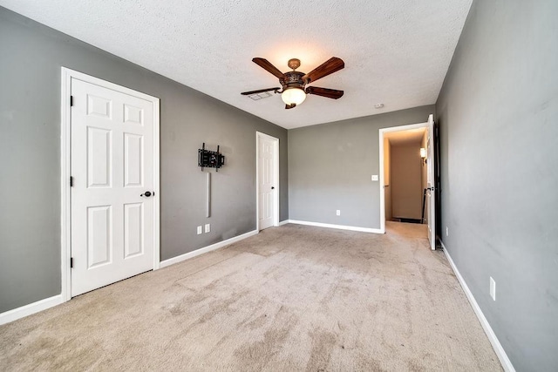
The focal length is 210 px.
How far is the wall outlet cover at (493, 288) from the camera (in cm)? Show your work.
Opposite edges: (492, 277), (492, 299)
Actual size ≈ 14.5 cm
Size in pixels = 299 - 277 = 22 px
Depth = focal length · actual size / size in pixels = 210 · 14.5 / 22 = 138.4 cm
